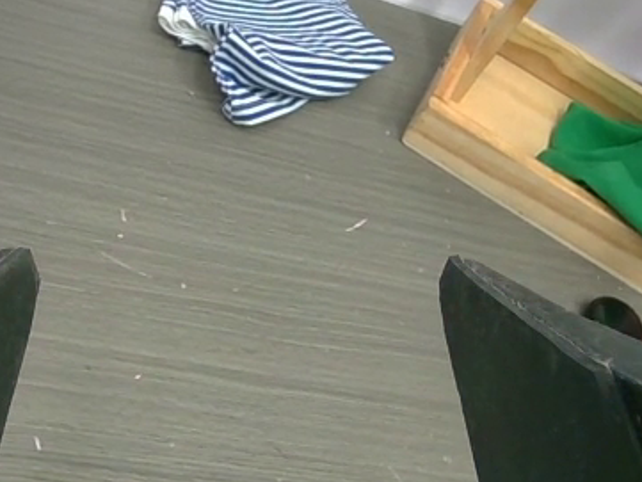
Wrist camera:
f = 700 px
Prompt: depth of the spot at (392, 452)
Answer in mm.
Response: 464 mm.

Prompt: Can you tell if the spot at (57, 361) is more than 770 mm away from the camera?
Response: No.

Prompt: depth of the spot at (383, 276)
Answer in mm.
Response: 543 mm.

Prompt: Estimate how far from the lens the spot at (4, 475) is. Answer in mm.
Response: 360 mm.

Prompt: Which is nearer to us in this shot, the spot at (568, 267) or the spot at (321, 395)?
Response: The spot at (321, 395).

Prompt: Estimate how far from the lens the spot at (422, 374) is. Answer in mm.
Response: 508 mm.

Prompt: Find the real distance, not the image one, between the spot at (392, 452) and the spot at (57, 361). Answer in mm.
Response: 218 mm.

